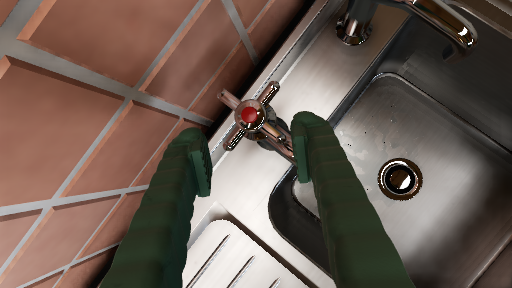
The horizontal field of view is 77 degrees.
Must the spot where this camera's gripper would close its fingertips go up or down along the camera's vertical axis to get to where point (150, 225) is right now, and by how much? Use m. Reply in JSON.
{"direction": "down", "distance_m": 0.029}

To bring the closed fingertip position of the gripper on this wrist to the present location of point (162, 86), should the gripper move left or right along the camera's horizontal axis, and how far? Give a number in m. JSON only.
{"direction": "left", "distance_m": 0.070}

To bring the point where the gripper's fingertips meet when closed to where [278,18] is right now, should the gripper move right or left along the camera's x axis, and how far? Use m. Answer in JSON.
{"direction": "right", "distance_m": 0.030}

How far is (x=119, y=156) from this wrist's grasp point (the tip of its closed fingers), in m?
0.116

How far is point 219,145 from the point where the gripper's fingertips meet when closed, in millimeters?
171

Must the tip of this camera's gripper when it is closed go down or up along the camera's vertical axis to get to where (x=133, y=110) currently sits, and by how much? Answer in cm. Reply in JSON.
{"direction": "up", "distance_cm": 2.8}

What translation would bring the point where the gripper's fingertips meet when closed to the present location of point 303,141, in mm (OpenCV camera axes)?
(33, -5, -38)

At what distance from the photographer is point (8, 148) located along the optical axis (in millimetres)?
166

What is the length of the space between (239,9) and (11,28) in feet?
0.600

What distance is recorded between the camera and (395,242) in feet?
2.228

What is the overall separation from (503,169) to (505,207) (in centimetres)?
7.7

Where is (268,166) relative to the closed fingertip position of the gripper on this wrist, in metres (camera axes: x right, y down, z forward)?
(0.021, 0.028, 0.210)

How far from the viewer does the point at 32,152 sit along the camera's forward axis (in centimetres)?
18.2

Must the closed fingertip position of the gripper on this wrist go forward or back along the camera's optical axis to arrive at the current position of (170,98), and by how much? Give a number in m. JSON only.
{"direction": "forward", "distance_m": 0.044}

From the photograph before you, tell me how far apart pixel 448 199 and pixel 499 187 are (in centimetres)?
10.0

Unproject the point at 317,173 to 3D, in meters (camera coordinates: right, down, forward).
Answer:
(0.029, 0.014, 0.151)

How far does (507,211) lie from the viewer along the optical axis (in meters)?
0.650

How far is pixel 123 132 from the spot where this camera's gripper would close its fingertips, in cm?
10.1

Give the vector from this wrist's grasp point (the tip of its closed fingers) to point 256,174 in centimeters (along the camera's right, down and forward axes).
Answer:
(0.5, 3.9, 21.2)

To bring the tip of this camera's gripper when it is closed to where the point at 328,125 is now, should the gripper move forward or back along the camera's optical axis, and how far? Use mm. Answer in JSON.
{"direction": "back", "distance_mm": 20}
